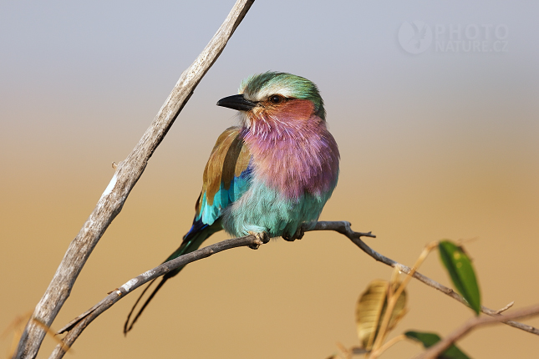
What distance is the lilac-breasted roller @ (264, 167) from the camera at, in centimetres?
That's 63.6cm.

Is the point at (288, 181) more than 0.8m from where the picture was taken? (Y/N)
N

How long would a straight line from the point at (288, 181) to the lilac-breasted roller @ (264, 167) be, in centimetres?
About 2.4cm.

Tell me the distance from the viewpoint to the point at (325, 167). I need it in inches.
About 25.5in from the camera.

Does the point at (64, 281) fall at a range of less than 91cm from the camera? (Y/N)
Y

